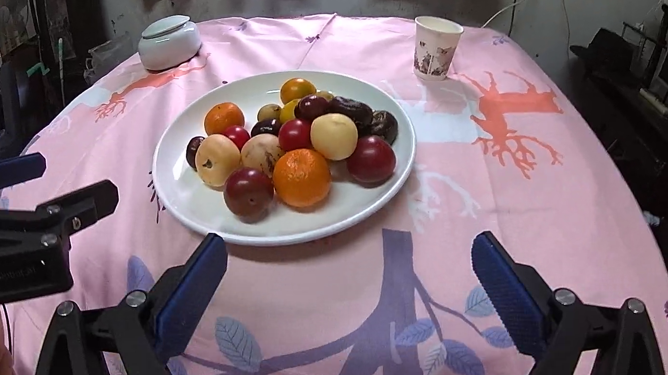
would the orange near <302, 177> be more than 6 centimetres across no
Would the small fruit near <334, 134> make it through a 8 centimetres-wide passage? yes
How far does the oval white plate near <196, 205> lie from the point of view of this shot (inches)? about 9.0 inches
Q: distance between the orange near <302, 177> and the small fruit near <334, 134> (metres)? about 0.041 metres
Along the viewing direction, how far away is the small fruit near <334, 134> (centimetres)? about 22.5 centimetres
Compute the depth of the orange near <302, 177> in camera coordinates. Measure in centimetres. about 21.7 centimetres
